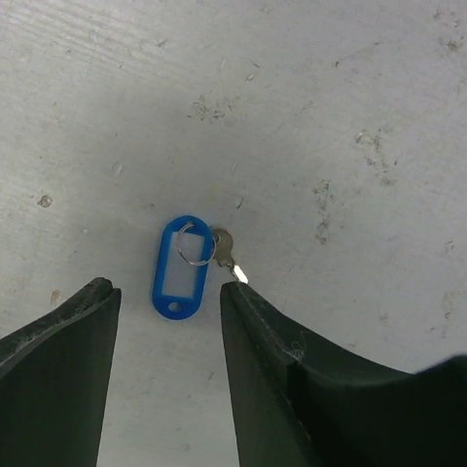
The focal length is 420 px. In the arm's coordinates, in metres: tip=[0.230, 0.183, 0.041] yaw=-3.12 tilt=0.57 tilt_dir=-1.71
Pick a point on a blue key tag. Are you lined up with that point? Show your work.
Blue key tag: at (186, 247)
Going straight down, the gripper lands at: (160, 248)
Offset right in the image ~ 0.012 m
Offset up in the image ~ 0.000 m
Image right, in the arm's axes = (cos(yaw), sin(yaw)) = (cos(-3.12), sin(-3.12)) = (-1.000, -0.022)
Image up, in the arm's axes = (-sin(yaw), cos(yaw)) = (0.022, -1.000)
Move = offset right * image right + offset up * image up = 0.012 * (-1.000, -0.022) + 0.000 * (0.022, -1.000) = (-0.012, 0.000) m
New position = tip + move = (0.230, 0.183) + (-0.012, 0.000) = (0.218, 0.183) m
Length of the move = sqrt((-0.012)**2 + 0.000**2) = 0.012 m
Lined up (within 0.02 m)? 0.012 < 0.02, so yes
